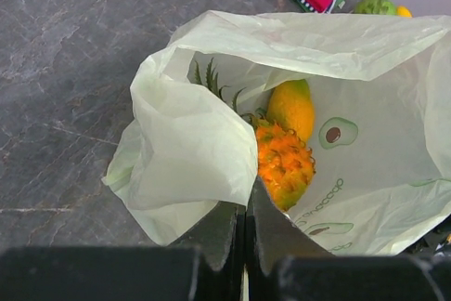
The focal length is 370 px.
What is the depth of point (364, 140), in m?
0.41
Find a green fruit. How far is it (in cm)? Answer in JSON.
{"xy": [371, 6], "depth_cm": 59.1}
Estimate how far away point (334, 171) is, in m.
0.44
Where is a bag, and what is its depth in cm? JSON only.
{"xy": [410, 131], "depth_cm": 35.1}
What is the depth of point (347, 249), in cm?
32.9
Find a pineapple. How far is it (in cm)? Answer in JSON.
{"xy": [285, 161], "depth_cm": 38.3}
